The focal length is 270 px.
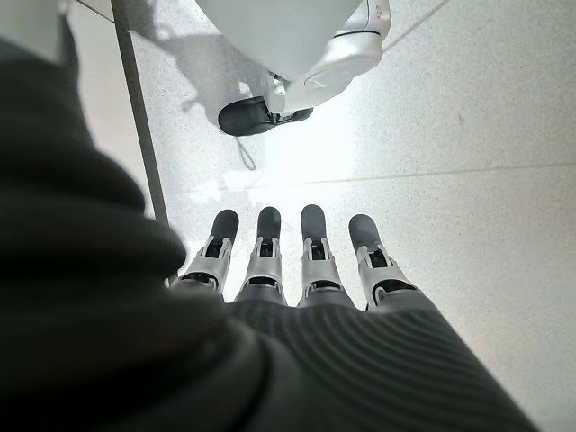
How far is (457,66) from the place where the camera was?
1.657 feet

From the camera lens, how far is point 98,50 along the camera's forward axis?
359 mm

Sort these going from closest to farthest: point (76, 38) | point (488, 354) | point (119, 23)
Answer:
1. point (76, 38)
2. point (119, 23)
3. point (488, 354)

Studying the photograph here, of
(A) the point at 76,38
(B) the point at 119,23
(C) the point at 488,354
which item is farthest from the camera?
(C) the point at 488,354

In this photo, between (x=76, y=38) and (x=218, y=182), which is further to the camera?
(x=218, y=182)

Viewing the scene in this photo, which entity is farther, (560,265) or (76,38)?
(560,265)

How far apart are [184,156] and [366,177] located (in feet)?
1.240

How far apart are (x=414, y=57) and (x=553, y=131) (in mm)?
324

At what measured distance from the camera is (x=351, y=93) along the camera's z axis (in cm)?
51.5

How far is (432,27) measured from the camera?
48.8 cm

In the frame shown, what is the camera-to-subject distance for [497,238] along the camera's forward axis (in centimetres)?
59.2

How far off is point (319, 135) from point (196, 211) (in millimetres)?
298

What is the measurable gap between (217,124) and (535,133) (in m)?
0.638

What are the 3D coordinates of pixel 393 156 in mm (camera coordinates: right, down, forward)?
(265, -128, 549)

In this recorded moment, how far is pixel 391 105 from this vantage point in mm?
525

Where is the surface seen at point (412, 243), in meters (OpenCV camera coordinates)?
(0.329, 0.055, 0.594)

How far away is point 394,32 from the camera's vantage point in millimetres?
487

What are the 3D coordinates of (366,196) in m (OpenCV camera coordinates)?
(0.217, -0.046, 0.567)

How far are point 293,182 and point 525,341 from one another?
72.5cm

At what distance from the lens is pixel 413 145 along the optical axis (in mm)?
544

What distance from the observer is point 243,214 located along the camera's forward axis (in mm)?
574

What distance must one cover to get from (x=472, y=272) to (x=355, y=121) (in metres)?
0.441

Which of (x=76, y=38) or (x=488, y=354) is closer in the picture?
(x=76, y=38)
